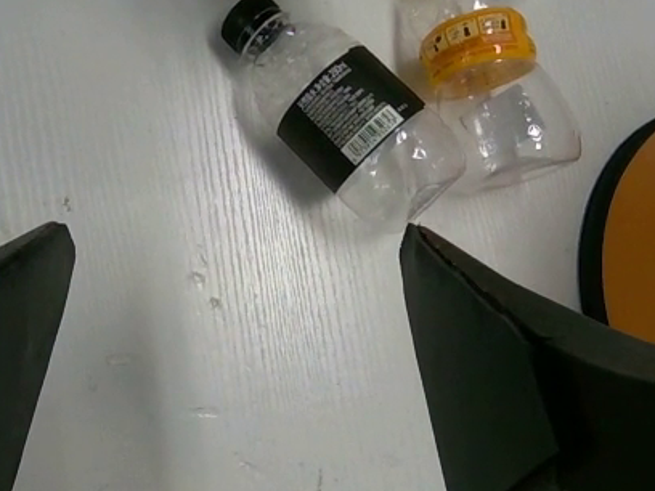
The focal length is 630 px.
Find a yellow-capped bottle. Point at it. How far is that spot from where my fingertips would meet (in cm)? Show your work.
Where the fingertips would meet: pixel (235, 241), depth: about 14.9 cm
Yellow-capped bottle: pixel (506, 109), depth: about 31.8 cm
Forward = object depth - fingertip depth = 31.8 - 14.9 = 16.9 cm
Right of the fingertips: about 13.0 cm
Down from the fingertips: about -4.8 cm
Distance = sqrt(forward^2 + right^2 + down^2) = sqrt(16.9^2 + 13.0^2 + (-4.8)^2) = 21.9 cm
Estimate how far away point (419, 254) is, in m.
0.138
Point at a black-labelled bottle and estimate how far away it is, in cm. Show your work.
Position in the image: (334, 105)
Opposite edges: (232, 9), (434, 200)
Size in pixels = sqrt((434 - 232)^2 + (200 - 9)^2) = 278 px
True size: about 13.4 cm
Depth = focal length * true size / size in pixels = 630 * 13.4 / 278 = 30.4 cm
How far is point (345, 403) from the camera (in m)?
0.316
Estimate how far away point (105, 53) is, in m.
0.322
